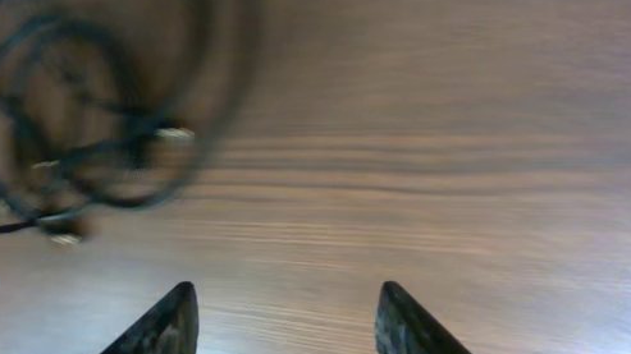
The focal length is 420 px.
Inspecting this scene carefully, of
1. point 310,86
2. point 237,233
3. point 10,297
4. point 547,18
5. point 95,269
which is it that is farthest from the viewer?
point 10,297

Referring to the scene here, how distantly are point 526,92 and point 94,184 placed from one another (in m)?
0.271

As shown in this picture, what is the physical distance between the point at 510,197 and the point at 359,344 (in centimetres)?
10.7

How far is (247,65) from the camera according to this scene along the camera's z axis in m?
0.231

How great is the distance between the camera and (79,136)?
285mm

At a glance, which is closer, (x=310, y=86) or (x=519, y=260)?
(x=519, y=260)

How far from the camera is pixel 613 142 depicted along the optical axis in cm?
17.7

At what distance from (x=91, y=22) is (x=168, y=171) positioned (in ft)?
0.396

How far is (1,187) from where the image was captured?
323mm

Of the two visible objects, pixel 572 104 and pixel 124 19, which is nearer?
pixel 572 104

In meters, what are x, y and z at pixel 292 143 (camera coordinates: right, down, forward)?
(-0.013, -0.018, 0.226)

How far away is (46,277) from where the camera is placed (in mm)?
312

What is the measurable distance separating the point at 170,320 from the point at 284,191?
0.155 meters

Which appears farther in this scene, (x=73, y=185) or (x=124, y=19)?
(x=73, y=185)

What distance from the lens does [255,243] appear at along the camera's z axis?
24.1 centimetres

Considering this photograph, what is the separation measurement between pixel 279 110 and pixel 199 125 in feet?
0.180

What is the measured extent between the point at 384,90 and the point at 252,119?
2.97 inches

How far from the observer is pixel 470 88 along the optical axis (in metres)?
0.193

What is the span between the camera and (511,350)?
19.8 cm

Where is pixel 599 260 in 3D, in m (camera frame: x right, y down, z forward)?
(0.118, 0.034, 0.183)

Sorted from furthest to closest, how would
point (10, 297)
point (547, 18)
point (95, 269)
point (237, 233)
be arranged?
point (10, 297), point (95, 269), point (237, 233), point (547, 18)

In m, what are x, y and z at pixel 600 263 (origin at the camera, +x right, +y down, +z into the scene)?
(0.118, 0.036, 0.183)

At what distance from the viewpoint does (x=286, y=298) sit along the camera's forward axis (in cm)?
23.7
